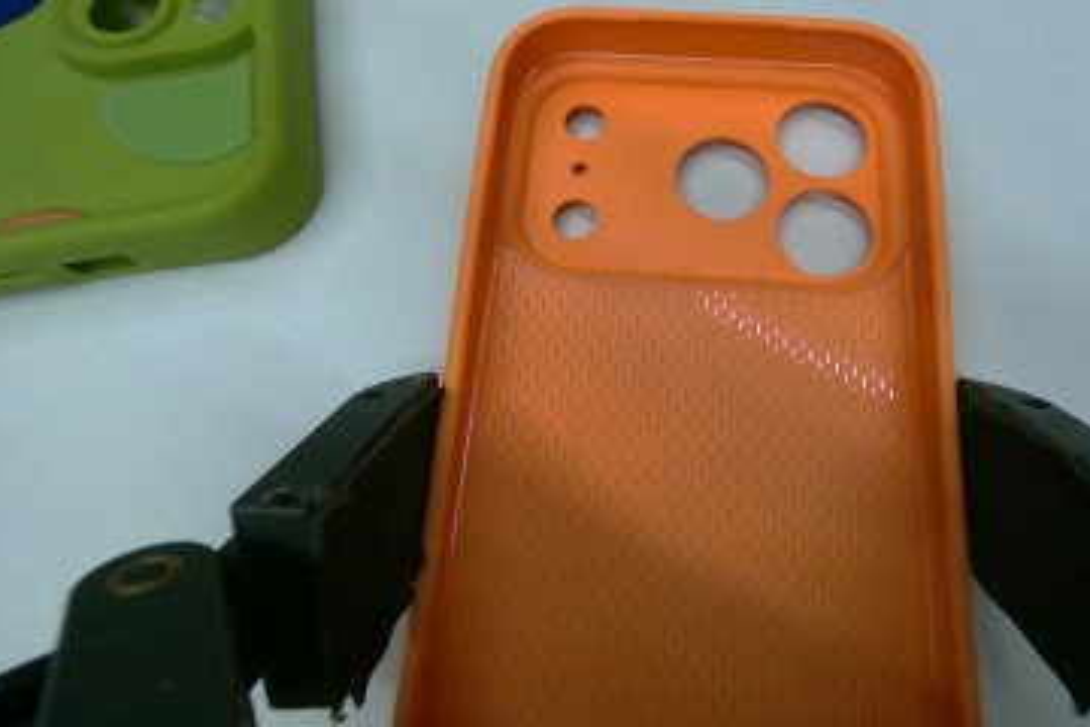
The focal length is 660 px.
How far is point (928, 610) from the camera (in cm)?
8.2
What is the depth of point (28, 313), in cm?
11.2
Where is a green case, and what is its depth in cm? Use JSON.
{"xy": [152, 116], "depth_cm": 11.2}
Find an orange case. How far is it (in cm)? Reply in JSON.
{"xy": [694, 537], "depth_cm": 8.5}
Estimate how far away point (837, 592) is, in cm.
8.3
